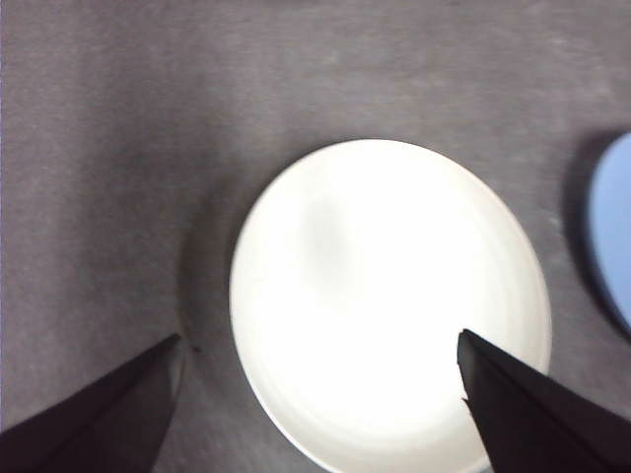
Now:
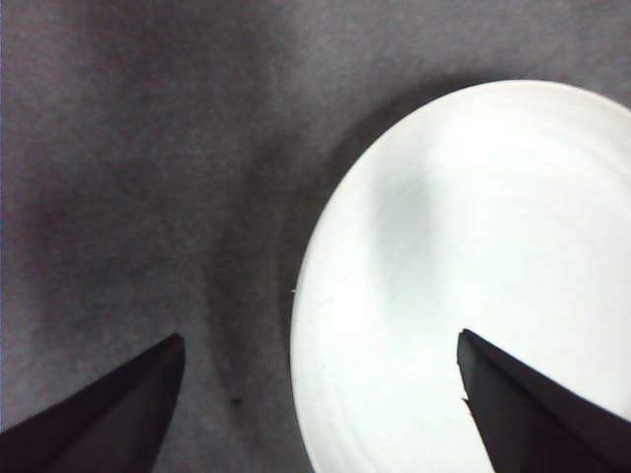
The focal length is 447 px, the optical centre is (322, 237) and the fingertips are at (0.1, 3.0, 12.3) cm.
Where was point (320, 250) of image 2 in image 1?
[249, 242]
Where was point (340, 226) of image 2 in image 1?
[263, 228]
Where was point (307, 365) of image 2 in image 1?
[244, 330]
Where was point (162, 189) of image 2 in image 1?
[147, 210]
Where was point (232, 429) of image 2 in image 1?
[194, 368]
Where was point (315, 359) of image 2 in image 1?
[250, 325]
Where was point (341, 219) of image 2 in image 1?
[263, 223]
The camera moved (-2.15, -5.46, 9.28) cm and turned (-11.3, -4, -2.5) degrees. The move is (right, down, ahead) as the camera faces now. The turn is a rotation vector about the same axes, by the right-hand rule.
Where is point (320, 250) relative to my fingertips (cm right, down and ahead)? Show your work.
Same point in image 1: (249, 242)
Lens distortion: small
Without the rotation = (249, 242) rotated by (11.3, 4, 2.5) degrees = (282, 151)
Disparity in y = 151 − 250 = -99 px
Pixels from centre = 151 − 237 = -86 px
Depth = (focal length × move down − pixels from centre × move ahead) / disparity = (447 × (-5.46) − (-86) × 9.28) / (-99) = (-2440.62 − (-798.08)) / (-99) = -1642.54 / (-99) = 16.6 cm
Right of the camera = (x − centre x) × depth / focal length = (320 − 322) × 16.6 / 447 = -0.1 cm
Down from the camera = (y − centre y) × depth / focal length = (250 − 237) × 16.6 / 447 = 0.5 cm
Offset = (right, down, depth) − fingertips = (-0.1, 0.5, 16.6) − (0.1, 3.0, 12.3) = (-0.2, -2.5, 4.3) cm
Between the fingers? no
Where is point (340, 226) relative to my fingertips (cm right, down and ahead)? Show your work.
Same point in image 1: (263, 228)
Lens distortion: small
Without the rotation = (263, 228) rotated by (11.3, 4, 2.5) degrees = (296, 137)
Disparity in y = 137 − 226 = -89 px
Pixels from centre = 137 − 237 = -100 px
Depth = (focal length × move down − pixels from centre × move ahead) / disparity = (447 × (-5.46) − (-100) × 9.28) / (-89) = (-2440.62 − (-928)) / (-89) = -1512.62 / (-89) = 17.0 cm
Right of the camera = (x − centre x) × depth / focal length = (340 − 322) × 17.0 / 447 = 0.7 cm
Down from the camera = (y − centre y) × depth / focal length = (226 − 237) × 17.0 / 447 = -0.4 cm
Offset = (right, down, depth) − fingertips = (0.7, -0.4, 17.0) − (0.1, 3.0, 12.3) = (0.6, -3.4, 4.7) cm
Between the fingers? no
